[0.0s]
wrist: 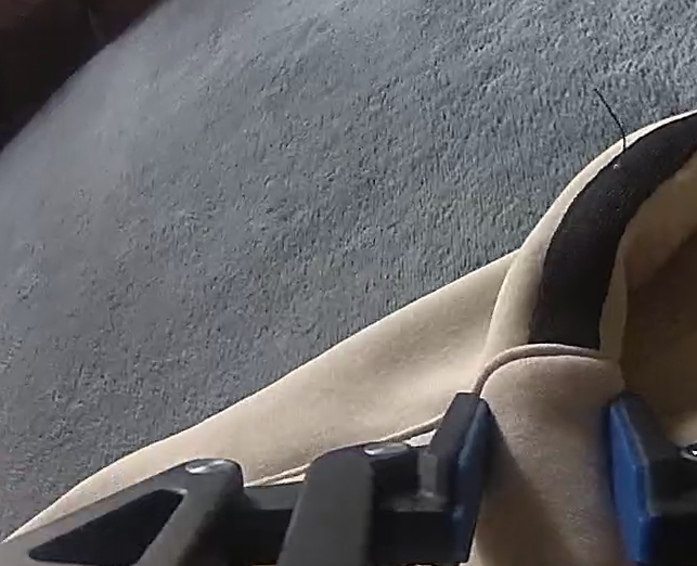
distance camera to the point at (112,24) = 67.1 cm
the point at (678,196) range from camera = 14.9 cm
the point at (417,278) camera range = 24.7 cm
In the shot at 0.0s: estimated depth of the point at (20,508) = 31.3 cm
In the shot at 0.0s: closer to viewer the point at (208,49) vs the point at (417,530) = The point at (417,530)
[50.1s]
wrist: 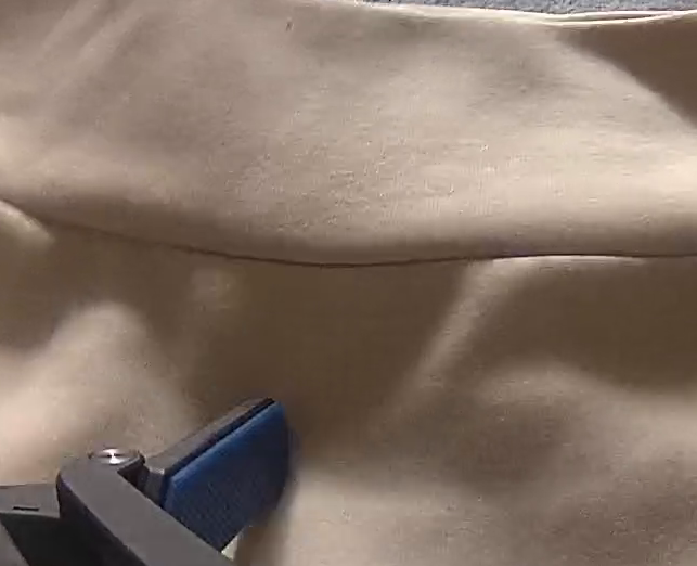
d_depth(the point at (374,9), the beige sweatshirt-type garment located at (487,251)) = 5.2 cm
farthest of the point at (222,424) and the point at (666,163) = The point at (666,163)
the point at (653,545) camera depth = 13.0 cm
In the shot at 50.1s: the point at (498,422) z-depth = 14.7 cm
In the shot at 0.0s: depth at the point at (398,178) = 28.2 cm
